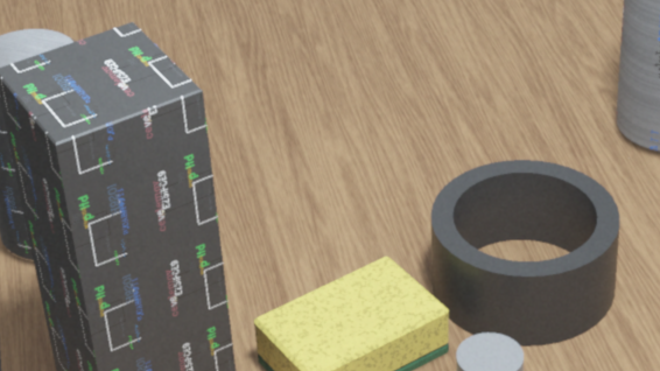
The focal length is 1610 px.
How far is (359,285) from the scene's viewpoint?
2.770ft

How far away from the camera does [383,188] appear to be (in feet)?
3.15

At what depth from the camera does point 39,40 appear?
0.88 metres

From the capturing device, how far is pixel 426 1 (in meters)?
1.13

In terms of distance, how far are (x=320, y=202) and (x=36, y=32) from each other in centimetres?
19.5

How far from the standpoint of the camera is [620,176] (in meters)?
0.96

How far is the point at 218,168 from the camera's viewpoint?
0.98m

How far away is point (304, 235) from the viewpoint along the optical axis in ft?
3.05

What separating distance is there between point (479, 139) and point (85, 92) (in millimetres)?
357

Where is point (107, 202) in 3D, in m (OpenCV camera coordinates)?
(-0.097, 0.007, 0.700)

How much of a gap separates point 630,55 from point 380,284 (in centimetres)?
22.1

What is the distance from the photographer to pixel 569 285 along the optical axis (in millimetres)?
825

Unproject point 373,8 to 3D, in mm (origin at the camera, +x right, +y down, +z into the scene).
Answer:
(31, -124, 1126)

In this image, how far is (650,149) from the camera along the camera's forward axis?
0.97 meters

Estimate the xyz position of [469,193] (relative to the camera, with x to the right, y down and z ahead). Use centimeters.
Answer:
(7.6, 0.4, 88.0)

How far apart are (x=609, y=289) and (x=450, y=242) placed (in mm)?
89
